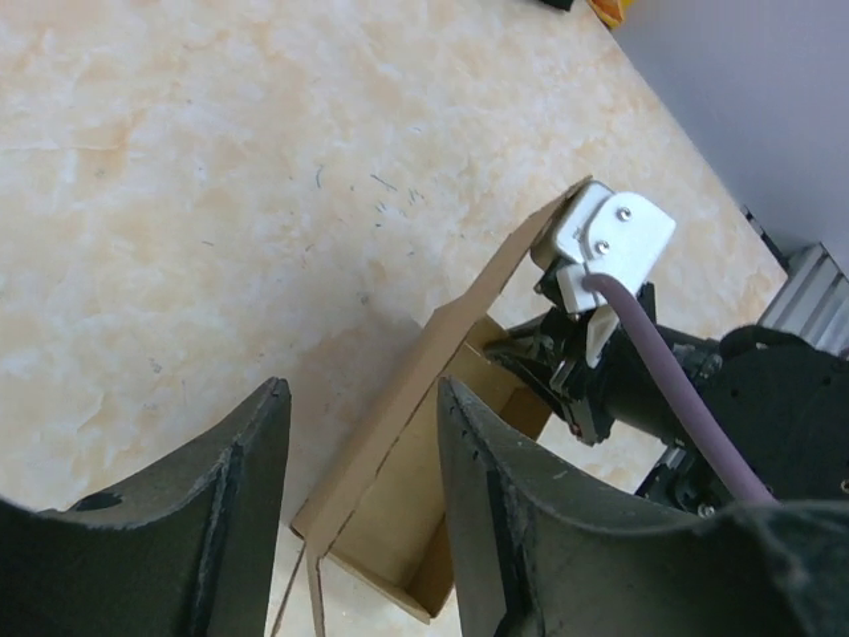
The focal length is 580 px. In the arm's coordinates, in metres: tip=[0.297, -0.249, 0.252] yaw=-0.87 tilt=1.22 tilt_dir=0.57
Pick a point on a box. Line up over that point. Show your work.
Box: at (370, 523)
Spot straight below the gripper: (235, 464)
Offset right in the image ≈ 0.092 m
Offset up in the image ≈ -0.035 m
Image right, in the arm's axes = (cos(yaw), sin(yaw)) = (cos(-0.87), sin(-0.87)) = (0.645, -0.764)
Image up, in the arm's axes = (-sin(yaw), cos(yaw)) = (0.764, 0.645)
Move = offset right × image right + offset up × image up = 0.092 × (0.645, -0.764) + (-0.035) × (0.764, 0.645) = (0.033, -0.093) m
Target = tip + move = (0.297, -0.249) + (0.033, -0.093) = (0.330, -0.342) m
Distance to move = √(0.033² + (-0.093)²) = 0.099 m
Lined up before moving (within 0.02 m)? 0.099 ≥ 0.02, so no
